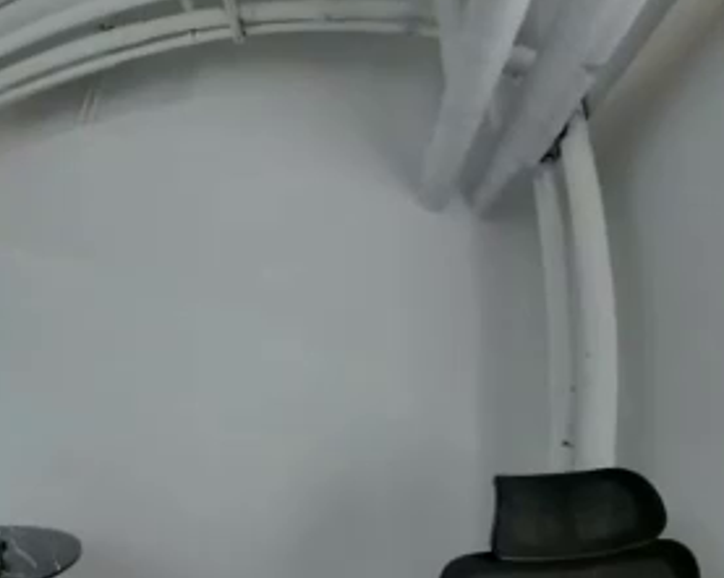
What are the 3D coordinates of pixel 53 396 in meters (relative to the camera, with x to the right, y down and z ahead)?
(-1.327, 0.374, 1.366)

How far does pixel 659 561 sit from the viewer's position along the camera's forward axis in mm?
545

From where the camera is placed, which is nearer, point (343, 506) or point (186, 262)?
point (343, 506)

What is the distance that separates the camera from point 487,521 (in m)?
1.275

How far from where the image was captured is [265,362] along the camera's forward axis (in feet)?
4.734

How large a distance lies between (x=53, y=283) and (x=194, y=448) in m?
1.038

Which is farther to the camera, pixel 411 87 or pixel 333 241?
pixel 411 87

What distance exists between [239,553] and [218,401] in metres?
0.598

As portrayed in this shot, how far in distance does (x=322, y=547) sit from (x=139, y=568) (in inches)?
30.65

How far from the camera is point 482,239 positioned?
64.77 inches

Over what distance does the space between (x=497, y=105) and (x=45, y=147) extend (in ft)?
6.973

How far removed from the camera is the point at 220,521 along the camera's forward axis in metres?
1.229

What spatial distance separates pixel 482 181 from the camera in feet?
5.196

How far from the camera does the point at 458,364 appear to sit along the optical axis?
1469mm

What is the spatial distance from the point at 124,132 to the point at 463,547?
7.884 feet

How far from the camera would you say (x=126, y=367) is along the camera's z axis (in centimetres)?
141.7

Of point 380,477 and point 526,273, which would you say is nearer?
point 380,477

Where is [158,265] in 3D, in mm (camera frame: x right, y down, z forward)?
(-834, -136, 1565)

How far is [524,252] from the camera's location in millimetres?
1634

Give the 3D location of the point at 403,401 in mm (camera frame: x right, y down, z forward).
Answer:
(160, 403, 1415)

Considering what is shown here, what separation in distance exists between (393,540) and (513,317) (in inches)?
38.13
